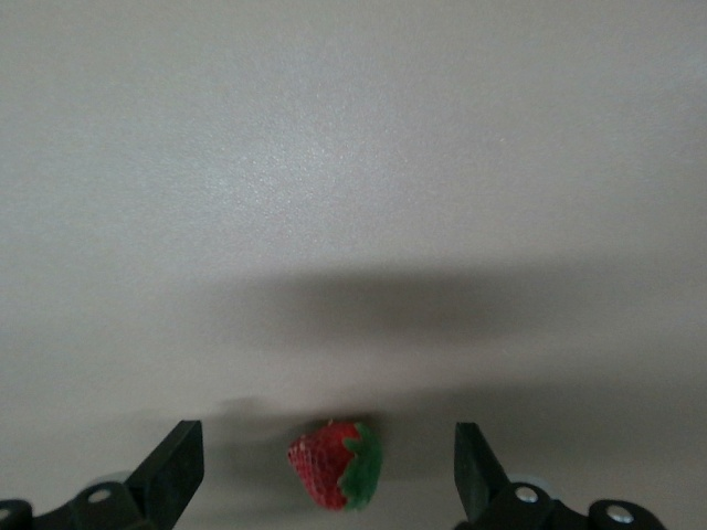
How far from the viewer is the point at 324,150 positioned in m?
0.168

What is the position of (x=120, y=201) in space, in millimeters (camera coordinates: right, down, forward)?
(-94, -27, 169)

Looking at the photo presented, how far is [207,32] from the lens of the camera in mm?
164

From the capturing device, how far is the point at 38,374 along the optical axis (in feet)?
0.570

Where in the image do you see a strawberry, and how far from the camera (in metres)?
[336,464], 0.155 metres

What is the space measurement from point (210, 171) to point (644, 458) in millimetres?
214

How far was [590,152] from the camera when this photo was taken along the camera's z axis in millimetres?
169

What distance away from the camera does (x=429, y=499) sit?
179 mm

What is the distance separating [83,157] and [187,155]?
0.041m

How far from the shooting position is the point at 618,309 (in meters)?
0.173

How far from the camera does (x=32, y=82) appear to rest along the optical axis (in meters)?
0.165

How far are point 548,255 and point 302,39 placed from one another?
0.424 ft

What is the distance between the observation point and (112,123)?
0.546 ft

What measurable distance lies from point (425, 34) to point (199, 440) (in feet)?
0.563

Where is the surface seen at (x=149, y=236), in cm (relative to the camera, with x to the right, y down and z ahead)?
(-8.3, -1.3, 17.0)
